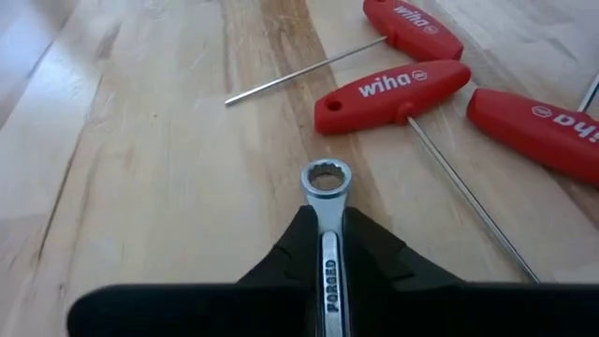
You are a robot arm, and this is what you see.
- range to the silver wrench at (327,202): 11.1 cm
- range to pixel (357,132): 14.3 cm
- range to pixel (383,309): 6.5 cm
